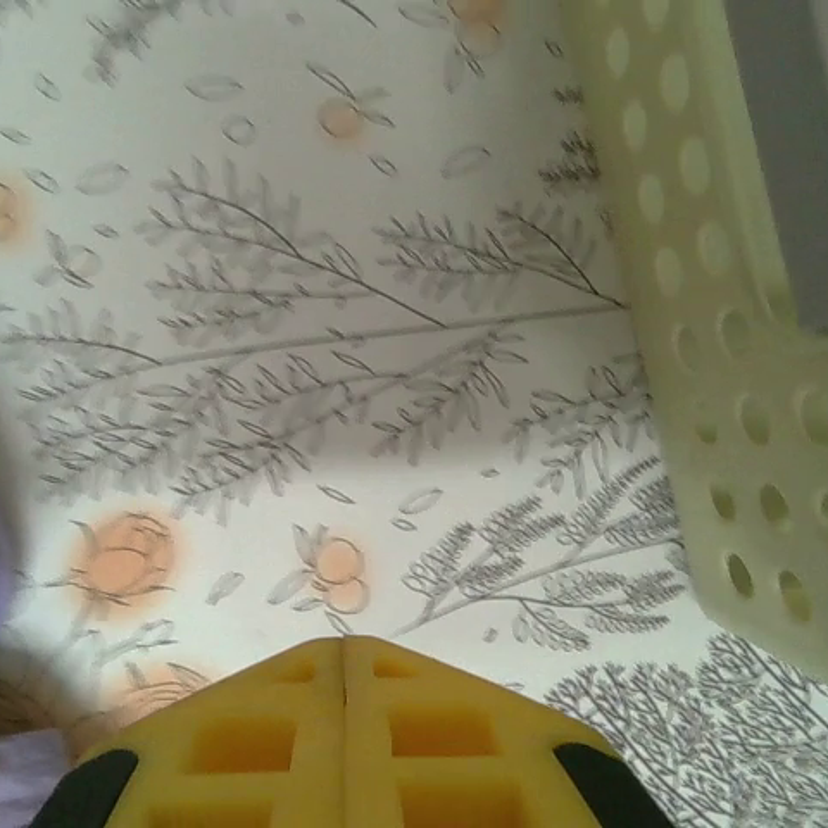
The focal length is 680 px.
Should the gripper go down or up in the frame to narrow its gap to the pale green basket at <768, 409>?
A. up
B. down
A

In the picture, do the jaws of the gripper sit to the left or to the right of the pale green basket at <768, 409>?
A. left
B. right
A

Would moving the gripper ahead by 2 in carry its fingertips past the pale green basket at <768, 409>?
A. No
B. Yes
B

